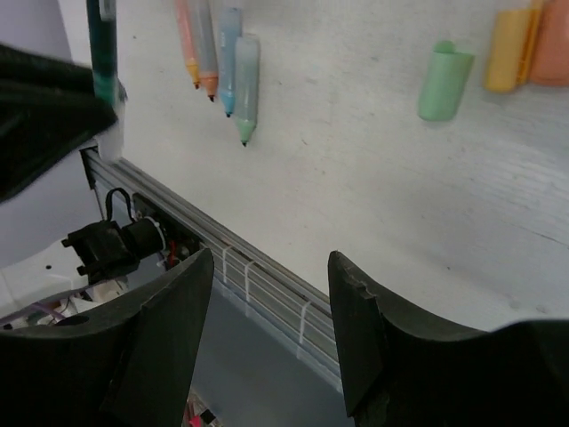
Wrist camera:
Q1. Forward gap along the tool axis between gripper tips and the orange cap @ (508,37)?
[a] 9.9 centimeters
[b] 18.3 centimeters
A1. a

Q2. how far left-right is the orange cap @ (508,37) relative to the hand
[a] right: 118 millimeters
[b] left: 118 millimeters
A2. a

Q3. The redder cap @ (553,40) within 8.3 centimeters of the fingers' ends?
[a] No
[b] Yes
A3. a

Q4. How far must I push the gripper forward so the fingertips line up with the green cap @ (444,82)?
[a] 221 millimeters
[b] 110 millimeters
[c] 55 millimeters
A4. b

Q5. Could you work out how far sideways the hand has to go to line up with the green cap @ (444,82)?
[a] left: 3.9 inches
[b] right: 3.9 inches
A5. b

